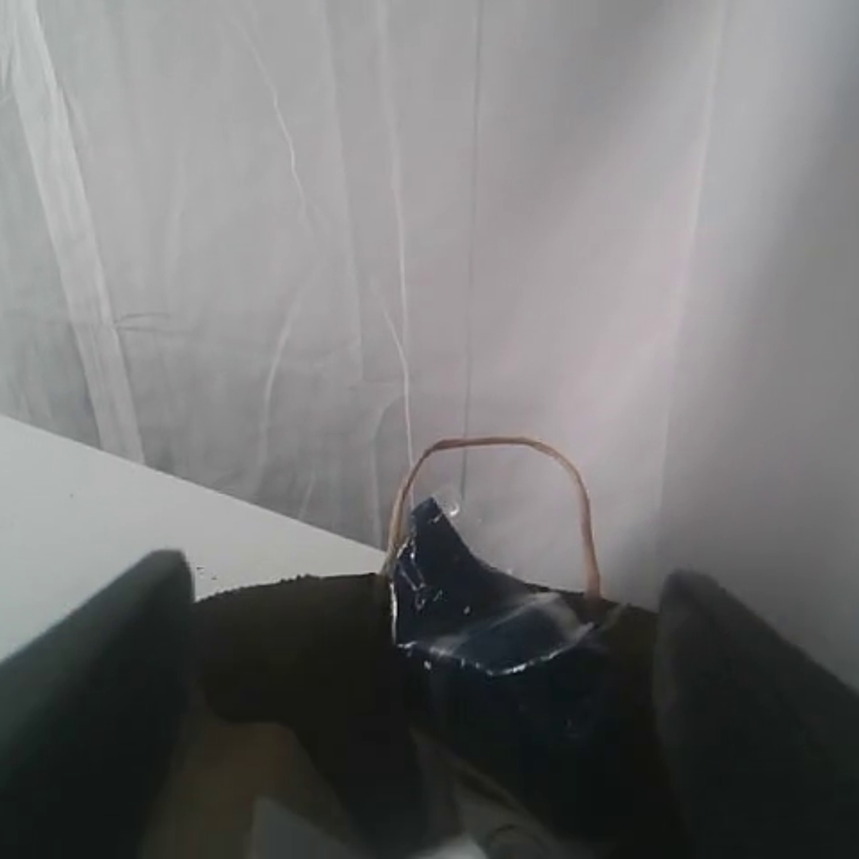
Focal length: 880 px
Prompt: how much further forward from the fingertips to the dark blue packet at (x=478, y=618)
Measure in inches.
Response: 4.7 in.

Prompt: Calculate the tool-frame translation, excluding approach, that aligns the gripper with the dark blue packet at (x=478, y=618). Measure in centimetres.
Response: 1.6 cm to the right; 8.1 cm down.

